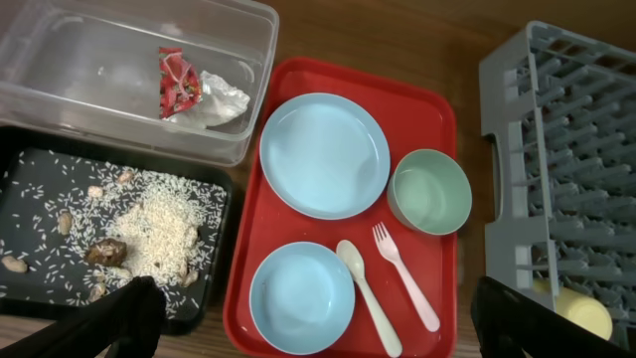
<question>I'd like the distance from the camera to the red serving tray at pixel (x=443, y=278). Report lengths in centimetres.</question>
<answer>I'd say 44.7 cm.</answer>
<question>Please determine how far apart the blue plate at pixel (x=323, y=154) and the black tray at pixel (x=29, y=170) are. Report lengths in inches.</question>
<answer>That's roughly 14.0 in.</answer>
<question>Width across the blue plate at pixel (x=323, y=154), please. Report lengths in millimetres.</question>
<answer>About 183 mm, judging by the image.</answer>
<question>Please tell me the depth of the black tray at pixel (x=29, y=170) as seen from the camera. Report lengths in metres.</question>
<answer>0.372 m from the camera.</answer>
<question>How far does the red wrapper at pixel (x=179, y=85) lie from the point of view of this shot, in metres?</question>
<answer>The camera is 0.402 m from the red wrapper at pixel (x=179, y=85).</answer>
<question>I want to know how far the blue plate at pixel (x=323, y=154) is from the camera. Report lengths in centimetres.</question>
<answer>Looks like 46.1 cm.</answer>
